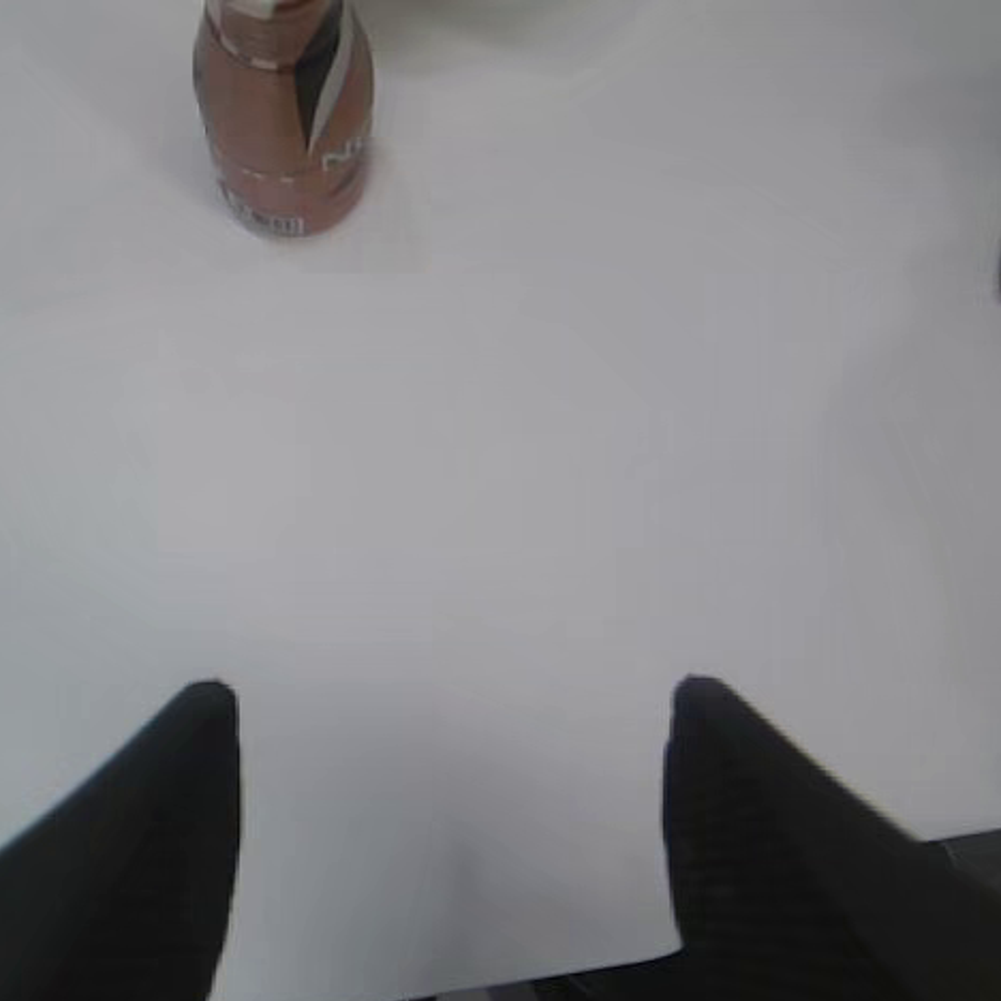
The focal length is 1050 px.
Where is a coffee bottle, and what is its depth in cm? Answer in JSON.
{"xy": [283, 65], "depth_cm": 29.8}
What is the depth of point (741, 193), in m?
0.420
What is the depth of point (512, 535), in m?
0.385
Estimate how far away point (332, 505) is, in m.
0.381
